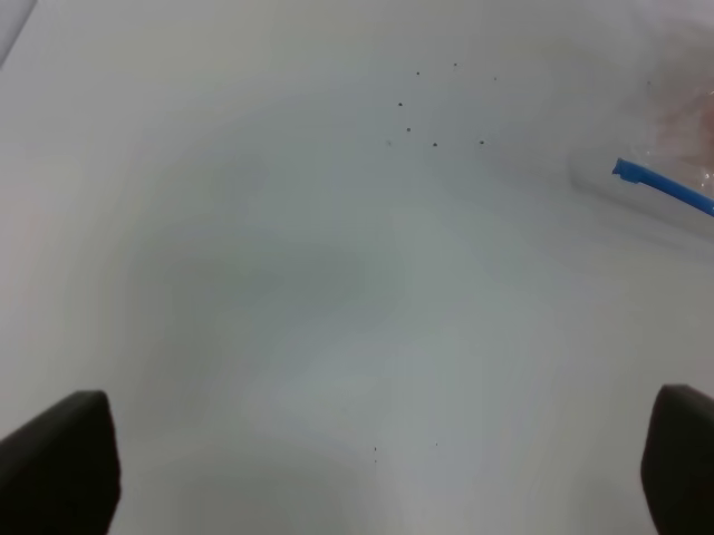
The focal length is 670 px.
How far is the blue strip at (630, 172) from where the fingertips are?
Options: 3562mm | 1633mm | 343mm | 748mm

343mm

